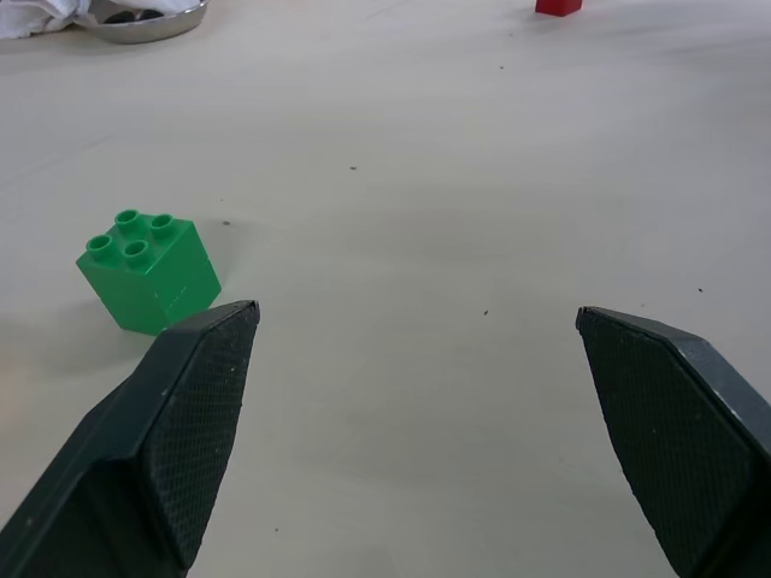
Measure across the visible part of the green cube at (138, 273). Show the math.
Real size: about 4.7 cm
Edge pixels: (97, 295), (200, 240)
Apparent size = sqrt((200 - 97)^2 + (295 - 240)^2) = 117 px
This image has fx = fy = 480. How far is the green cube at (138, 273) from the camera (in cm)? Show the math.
Distance = focal length * real size / apparent size = 480 * 4.7 / 117 = 19.3 cm
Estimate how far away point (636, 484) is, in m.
0.079
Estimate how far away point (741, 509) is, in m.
0.059
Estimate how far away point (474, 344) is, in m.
0.176
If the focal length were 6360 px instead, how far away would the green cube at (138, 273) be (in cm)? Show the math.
Distance = focal length * real size / apparent size = 6360 * 4.7 / 117 = 255.5 cm
